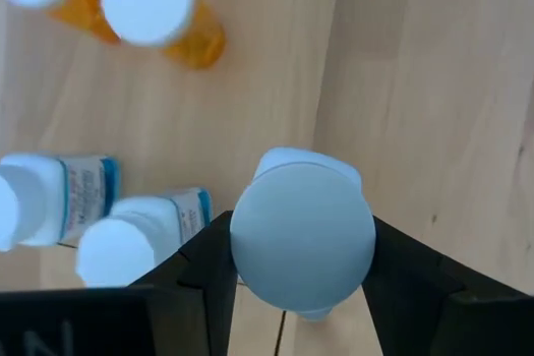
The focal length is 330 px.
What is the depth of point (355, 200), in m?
0.089
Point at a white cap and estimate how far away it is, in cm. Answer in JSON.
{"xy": [149, 14], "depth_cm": 15.1}
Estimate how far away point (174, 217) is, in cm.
16.2
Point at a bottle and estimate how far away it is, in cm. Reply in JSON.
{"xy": [26, 201], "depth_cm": 15.1}
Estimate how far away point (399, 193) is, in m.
0.250
